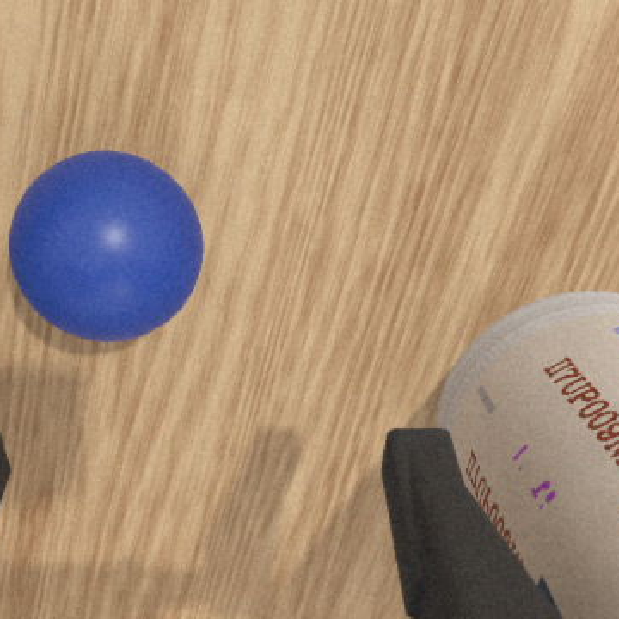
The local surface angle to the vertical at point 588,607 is 0°.
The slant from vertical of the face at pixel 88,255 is 80°.
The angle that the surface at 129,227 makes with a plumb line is 54°.
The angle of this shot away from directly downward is 20°.
